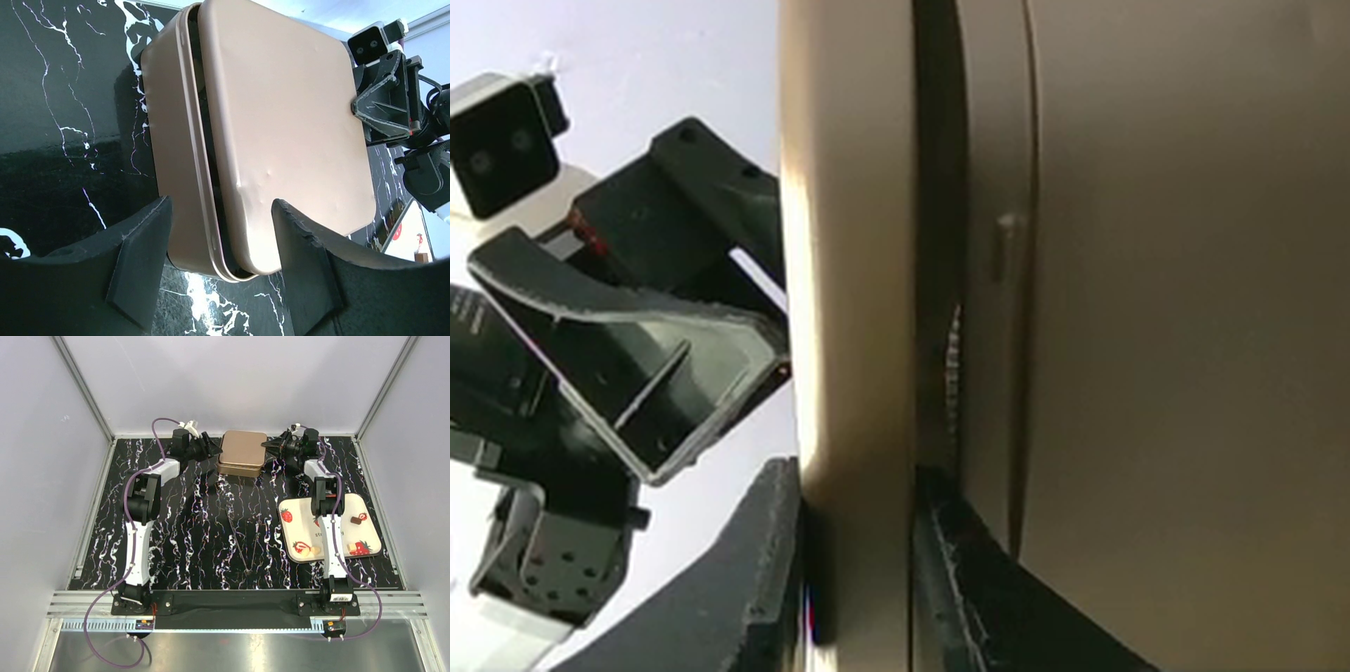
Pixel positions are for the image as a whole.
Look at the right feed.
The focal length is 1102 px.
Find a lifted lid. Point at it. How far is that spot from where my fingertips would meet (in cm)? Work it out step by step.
Where the fingertips would meet: at (862, 471), depth ≈ 14.9 cm
Lifted lid: at (843, 146), depth ≈ 10.4 cm
Forward = object depth - fingertip depth = 10.4 - 14.9 = -4.5 cm
Right of the fingertips ≈ -0.1 cm
Down from the fingertips ≈ -3.7 cm
Distance = sqrt(forward^2 + right^2 + down^2) = sqrt((-4.5)^2 + (-0.1)^2 + (-3.7)^2) = 5.8 cm
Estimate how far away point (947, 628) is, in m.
0.086
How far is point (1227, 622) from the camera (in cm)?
15.3
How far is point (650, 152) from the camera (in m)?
0.401
